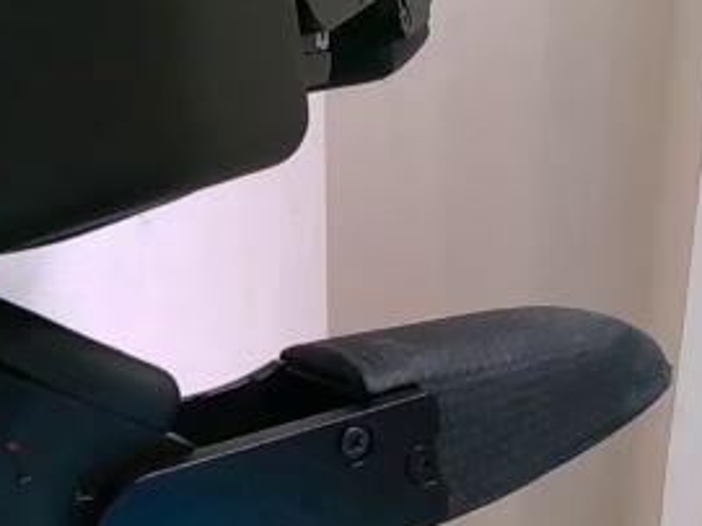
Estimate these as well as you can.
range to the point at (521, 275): 52.4 cm.
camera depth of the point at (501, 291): 52.6 cm.
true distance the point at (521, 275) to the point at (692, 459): 12.1 cm.
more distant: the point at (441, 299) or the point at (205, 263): The point at (441, 299).
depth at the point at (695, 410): 45.2 cm.
